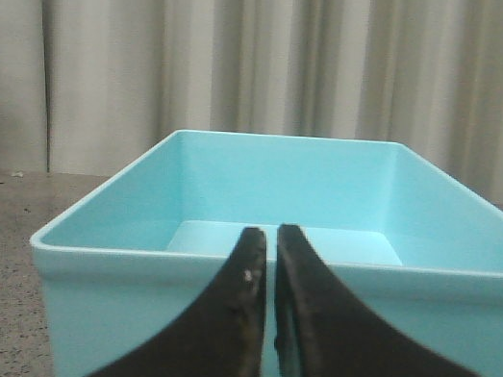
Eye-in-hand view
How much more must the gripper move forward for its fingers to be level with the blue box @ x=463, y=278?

approx. 67 mm

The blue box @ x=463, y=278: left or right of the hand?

right

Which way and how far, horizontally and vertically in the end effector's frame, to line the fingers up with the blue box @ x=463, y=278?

81 mm to the right, 47 mm down

